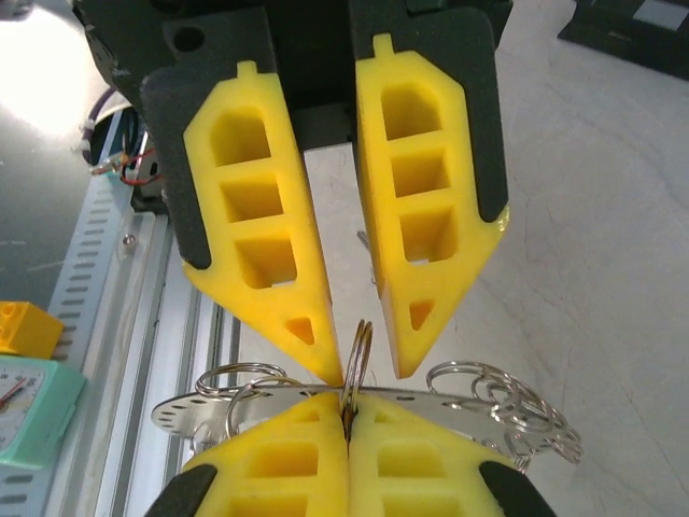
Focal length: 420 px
### Where along the depth axis is the point at (445, 182), counting from the camera? No need to be exact.
approximately 3 inches

### what depth is the point at (686, 183) at
No need to be exact.
approximately 14 inches

### Let me know the depth of the point at (292, 221). No need to be exact.
approximately 3 inches

### Do you think the point at (578, 465) or the point at (505, 241) is closer to the camera?
the point at (578, 465)

### I need to know which is nearer the camera, the point at (131, 369) or the point at (671, 196).
the point at (131, 369)

### Judging from the image, how far is the point at (131, 369) from the point at (505, 241)? No need to be exact.
approximately 12 inches

